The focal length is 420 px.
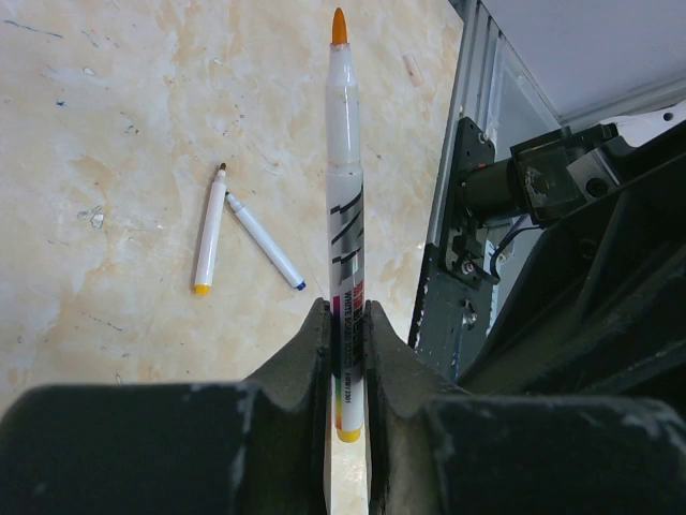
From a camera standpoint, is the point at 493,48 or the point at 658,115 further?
the point at 493,48

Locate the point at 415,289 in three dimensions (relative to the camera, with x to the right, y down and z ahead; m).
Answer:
(0.063, 0.029, 0.398)

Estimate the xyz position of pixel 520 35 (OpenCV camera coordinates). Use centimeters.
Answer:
(25.7, -33.3, 62.1)

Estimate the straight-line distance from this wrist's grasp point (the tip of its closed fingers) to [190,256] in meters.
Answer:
0.145

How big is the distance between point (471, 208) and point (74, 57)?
1.193ft

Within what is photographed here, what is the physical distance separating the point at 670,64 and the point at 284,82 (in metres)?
0.624

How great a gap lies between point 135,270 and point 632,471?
0.806 ft

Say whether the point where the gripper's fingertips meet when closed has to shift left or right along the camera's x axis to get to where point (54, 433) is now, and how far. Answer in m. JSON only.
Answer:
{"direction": "left", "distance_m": 0.024}

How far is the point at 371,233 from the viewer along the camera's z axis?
0.368m

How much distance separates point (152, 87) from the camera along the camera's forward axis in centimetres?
25.3

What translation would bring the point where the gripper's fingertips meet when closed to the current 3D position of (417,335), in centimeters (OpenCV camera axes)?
(6.3, 5.2, 23.9)

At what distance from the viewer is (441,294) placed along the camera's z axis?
41.9cm

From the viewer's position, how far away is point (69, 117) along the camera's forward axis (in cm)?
22.1

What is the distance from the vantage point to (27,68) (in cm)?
21.1

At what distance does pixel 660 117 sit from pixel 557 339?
35.3cm

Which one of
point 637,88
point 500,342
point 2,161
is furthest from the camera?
point 637,88

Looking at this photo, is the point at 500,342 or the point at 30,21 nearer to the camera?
the point at 500,342

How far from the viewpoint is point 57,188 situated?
212 millimetres

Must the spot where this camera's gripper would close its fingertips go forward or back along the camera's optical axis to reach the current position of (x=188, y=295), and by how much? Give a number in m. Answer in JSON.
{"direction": "forward", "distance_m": 0.102}

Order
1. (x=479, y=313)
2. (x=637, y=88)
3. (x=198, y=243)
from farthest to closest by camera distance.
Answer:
(x=637, y=88)
(x=479, y=313)
(x=198, y=243)

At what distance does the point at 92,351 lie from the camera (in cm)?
21.3

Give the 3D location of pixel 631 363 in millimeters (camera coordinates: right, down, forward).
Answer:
(46, 17, 67)

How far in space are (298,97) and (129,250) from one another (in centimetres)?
18.0

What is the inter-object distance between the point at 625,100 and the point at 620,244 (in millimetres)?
746

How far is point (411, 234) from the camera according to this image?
40.6 centimetres

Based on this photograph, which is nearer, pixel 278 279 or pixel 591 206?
pixel 591 206

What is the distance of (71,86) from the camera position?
22.3 cm
